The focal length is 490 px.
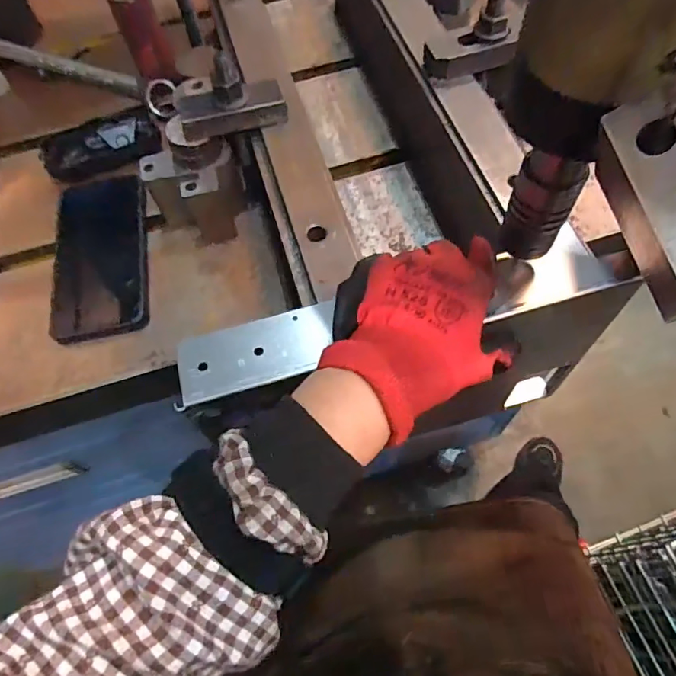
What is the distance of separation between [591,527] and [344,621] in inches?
32.70

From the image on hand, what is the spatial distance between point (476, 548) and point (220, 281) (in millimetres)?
411

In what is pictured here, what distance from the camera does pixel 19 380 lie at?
0.400 m

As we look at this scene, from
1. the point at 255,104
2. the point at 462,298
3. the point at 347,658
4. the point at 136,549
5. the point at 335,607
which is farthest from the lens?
the point at 335,607

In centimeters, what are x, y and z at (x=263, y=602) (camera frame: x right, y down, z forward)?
(-3.4, 12.0, 21.7)

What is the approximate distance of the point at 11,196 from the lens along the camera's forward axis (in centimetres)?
50.2

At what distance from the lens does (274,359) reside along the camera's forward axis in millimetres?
310

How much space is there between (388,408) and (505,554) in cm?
40.3

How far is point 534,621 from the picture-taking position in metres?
0.460

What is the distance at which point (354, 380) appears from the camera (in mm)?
244

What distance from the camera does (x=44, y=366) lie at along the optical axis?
403 mm

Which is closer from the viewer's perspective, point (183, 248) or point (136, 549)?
point (136, 549)

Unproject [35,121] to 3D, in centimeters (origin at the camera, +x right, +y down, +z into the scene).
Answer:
(-36.3, -25.9, 60.7)

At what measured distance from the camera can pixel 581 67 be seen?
0.179m

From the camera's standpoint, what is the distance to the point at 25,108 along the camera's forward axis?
605 mm

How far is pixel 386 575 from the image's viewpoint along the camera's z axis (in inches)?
20.86

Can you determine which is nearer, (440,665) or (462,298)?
(462,298)

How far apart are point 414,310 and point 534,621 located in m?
0.377

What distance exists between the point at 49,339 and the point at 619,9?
1.407ft

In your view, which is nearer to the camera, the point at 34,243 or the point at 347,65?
the point at 34,243

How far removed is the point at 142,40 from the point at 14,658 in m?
0.550

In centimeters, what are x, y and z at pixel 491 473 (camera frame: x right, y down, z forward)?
(35.3, 31.4, 111.3)

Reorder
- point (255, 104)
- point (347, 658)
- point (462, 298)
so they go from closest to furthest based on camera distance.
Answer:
point (462, 298)
point (255, 104)
point (347, 658)
